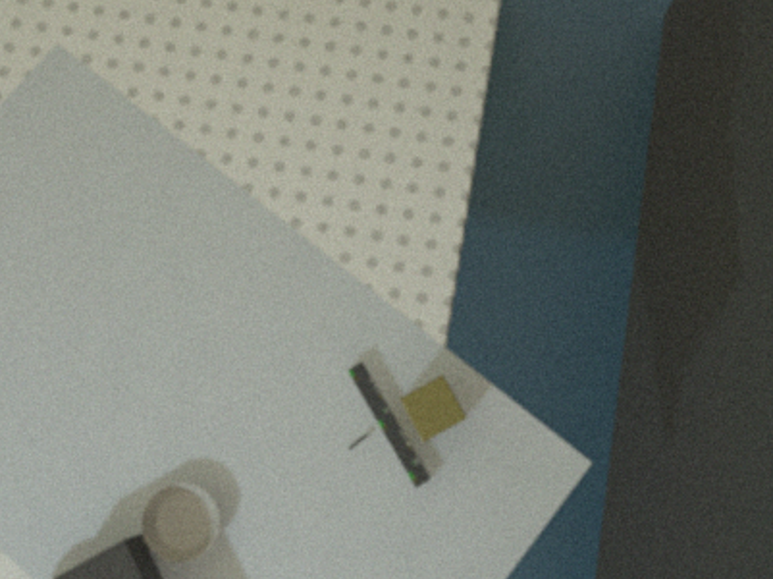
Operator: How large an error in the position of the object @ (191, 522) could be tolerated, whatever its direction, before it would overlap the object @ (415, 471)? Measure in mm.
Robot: 155 mm.
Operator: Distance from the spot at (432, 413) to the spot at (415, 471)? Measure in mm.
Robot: 61 mm.
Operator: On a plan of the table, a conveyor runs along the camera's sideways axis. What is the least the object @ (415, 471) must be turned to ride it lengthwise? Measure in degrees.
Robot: 60 deg.
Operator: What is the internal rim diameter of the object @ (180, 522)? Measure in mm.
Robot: 65 mm.
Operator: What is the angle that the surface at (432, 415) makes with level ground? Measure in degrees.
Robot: 0 deg.
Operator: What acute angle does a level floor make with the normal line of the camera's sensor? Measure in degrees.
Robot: 79 deg.
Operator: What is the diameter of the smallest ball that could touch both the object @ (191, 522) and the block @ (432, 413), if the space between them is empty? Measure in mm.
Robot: 183 mm.
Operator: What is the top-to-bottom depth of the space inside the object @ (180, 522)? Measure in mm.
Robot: 10 mm.
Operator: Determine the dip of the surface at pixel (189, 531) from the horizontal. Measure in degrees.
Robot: 0 deg.
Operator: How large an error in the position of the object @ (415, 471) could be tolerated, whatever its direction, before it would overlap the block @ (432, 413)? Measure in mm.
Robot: 10 mm.
